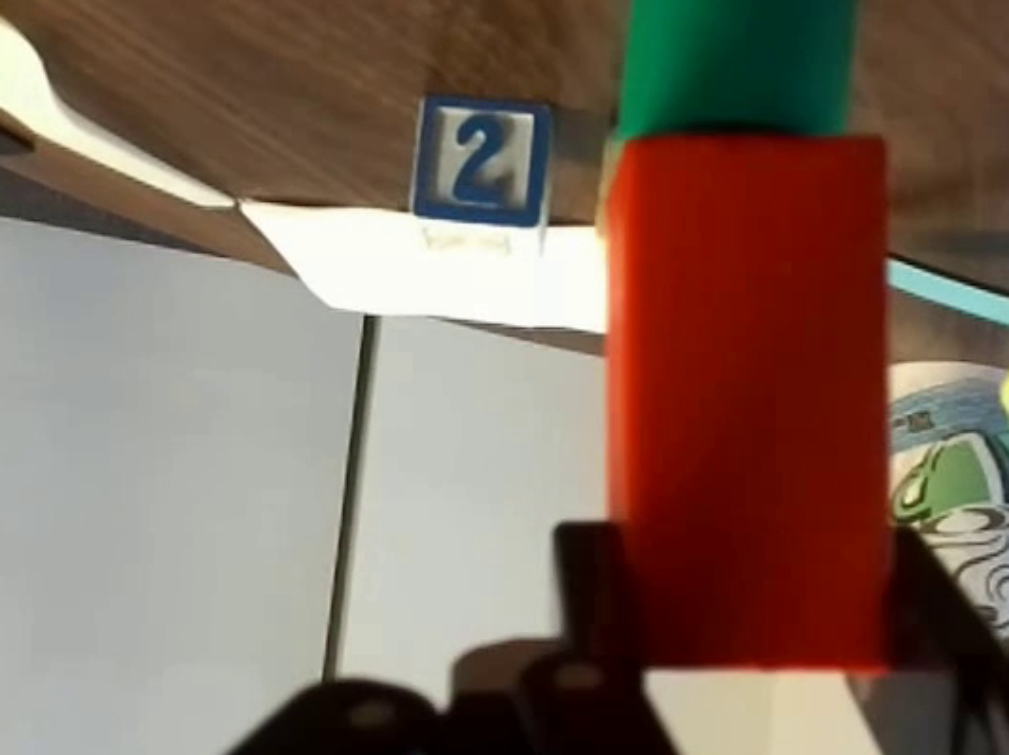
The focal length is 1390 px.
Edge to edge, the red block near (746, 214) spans 3.0 centimetres.
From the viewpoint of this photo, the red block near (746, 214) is 15.6 centimetres away.
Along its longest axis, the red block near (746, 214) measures 6.0 centimetres.
